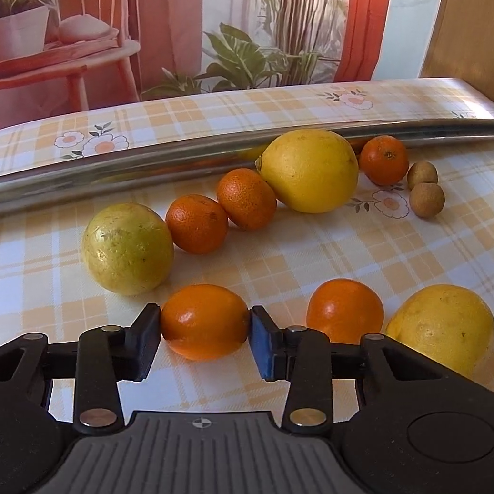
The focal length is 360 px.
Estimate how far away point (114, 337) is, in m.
0.103
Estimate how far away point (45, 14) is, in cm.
46.7
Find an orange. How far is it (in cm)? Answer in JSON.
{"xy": [205, 319], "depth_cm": 13.7}
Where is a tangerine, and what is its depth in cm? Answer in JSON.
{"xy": [384, 160], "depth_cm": 23.4}
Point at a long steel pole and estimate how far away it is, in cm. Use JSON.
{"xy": [160, 176], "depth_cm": 23.6}
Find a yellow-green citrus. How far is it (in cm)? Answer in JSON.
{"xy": [127, 255], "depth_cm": 16.7}
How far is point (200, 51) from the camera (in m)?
0.596
